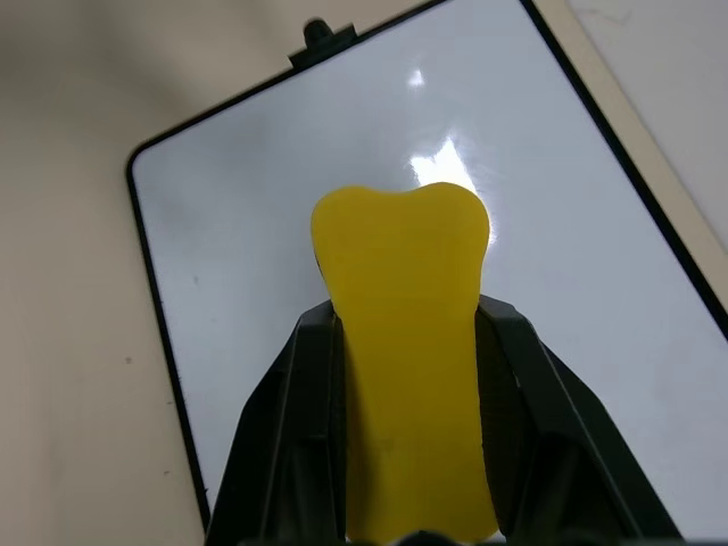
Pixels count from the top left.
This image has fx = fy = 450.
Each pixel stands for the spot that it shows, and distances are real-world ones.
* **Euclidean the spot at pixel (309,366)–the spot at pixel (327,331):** 1.1 cm
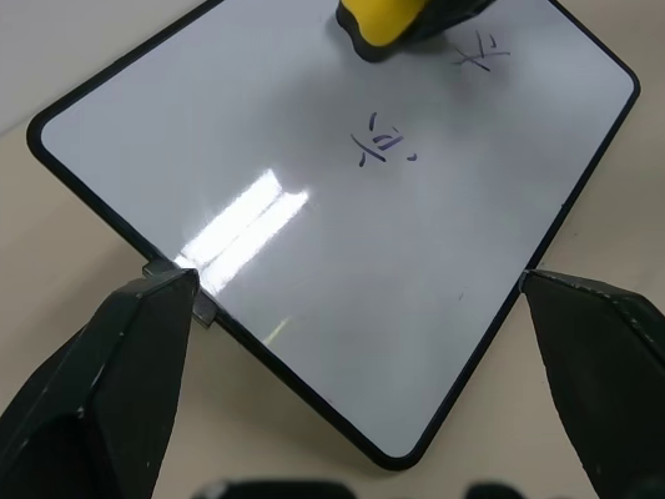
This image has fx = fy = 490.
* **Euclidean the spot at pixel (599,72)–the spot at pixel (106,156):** 26.6 cm
